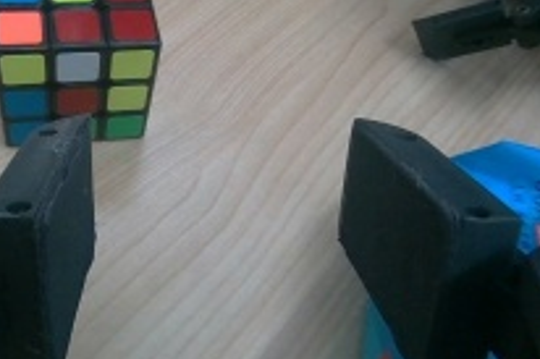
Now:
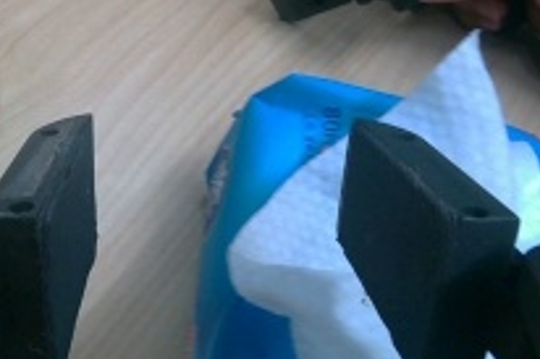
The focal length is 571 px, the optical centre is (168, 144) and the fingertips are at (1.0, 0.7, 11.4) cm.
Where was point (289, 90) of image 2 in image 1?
[497, 157]
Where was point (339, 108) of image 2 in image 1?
out of view
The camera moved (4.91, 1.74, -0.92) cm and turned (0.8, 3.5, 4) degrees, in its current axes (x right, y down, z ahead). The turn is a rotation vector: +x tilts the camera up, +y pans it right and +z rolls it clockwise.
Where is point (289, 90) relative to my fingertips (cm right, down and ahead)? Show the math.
Match in image 1: (497, 157)
Lens distortion: small
Corrected for the turn = (497, 157) rotated by (-0.8, -3.5, -4) degrees = (453, 143)
Parallax in x = 453 - 289 = 164 px
Pixels from centre = 453 - 168 = 285 px
Depth = (focal length * move right - pixels from centre * move ahead) / parallax = (571 * 4.91 - 285 * (-0.92)) / 164 = (2803.61 - (-262.2)) / 164 = 3065.81 / 164 = 18.7 cm
Right of the camera = (x - centre x) * depth / focal length = (289 - 168) * 18.7 / 571 = 4.0 cm
Down from the camera = (y - centre y) * depth / focal length = (90 - 144) * 18.7 / 571 = -1.8 cm
Offset = (right, down, depth) - fingertips = (4.0, -1.8, 18.7) - (1.0, 0.7, 11.4) = (3.0, -2.5, 7.3) cm
Between the fingers? no
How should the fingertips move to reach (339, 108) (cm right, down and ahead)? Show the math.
Match in image 1: out of view, so can't triangulate
Depth ~ 18.1 cm
Right of the camera = (x - centre x) * depth / focal length = (339 - 168) * 18.1 / 571 = 5.4 cm
Down from the camera = (y - centre y) * depth / focal length = (108 - 144) * 18.1 / 571 = -1.1 cm
Offset = (right, down, depth) - fingertips = (5.4, -1.1, 18.1) - (1.0, 0.7, 11.4) = (4.4, -1.8, 6.7) cm
Between the fingers? no
